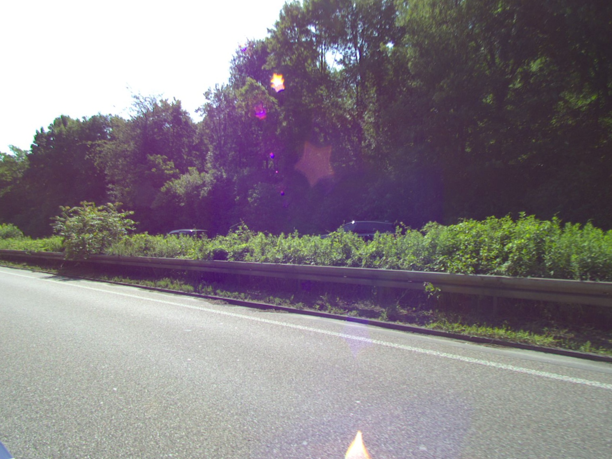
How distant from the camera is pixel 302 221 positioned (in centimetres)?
3004

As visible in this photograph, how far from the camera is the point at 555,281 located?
544 centimetres

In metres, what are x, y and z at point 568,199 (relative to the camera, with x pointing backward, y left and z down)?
(-19.59, -12.60, -1.42)

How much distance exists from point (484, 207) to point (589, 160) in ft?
16.7

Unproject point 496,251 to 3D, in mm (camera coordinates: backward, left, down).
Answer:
(-6914, -3251, 374)

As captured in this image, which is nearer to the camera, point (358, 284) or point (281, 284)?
point (358, 284)

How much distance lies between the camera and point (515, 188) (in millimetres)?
21668

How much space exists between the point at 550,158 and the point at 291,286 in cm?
1723

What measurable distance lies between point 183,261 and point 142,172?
37.1 meters

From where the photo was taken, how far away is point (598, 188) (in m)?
19.5

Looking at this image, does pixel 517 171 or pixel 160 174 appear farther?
pixel 160 174

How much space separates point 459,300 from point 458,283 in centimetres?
85

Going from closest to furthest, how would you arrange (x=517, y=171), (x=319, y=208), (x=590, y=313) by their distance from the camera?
(x=590, y=313) → (x=517, y=171) → (x=319, y=208)

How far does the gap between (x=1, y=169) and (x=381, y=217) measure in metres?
83.6

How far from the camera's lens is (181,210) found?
1582 inches

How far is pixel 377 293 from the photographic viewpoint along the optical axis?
7.54 meters

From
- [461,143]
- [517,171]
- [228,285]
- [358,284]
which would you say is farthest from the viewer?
[517,171]

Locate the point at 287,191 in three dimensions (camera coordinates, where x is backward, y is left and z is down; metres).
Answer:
(-30.91, 1.47, -2.91)

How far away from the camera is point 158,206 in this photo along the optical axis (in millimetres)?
40319

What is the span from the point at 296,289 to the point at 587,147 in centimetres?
1902

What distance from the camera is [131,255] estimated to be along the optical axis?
503 inches

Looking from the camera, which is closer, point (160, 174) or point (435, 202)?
point (435, 202)

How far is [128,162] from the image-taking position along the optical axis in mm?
49074
